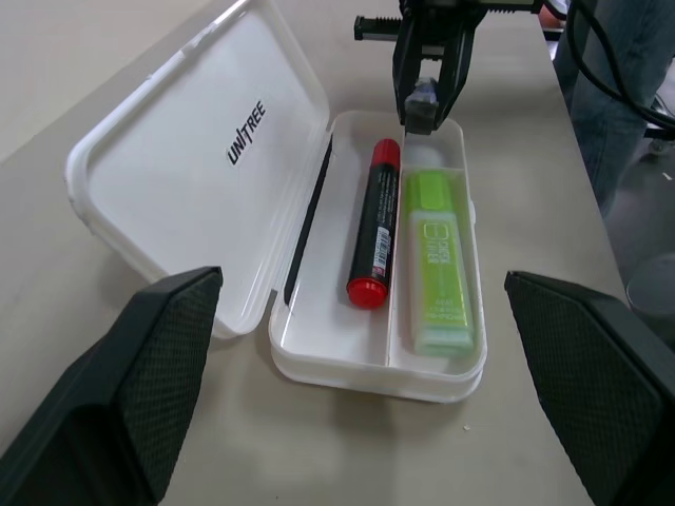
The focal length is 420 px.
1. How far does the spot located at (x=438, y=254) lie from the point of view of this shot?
20.0 cm
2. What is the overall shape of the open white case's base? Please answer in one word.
Rectangular
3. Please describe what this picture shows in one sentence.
The picture shows an open white case on a pale table, holding a black and red marker and a green and clear item in separate compartments, with black gripper parts visible around it.
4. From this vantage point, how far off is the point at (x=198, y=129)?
17.0 cm
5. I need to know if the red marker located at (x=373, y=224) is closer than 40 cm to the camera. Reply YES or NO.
YES
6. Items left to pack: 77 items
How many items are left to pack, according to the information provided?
There are 77 items left to pack.
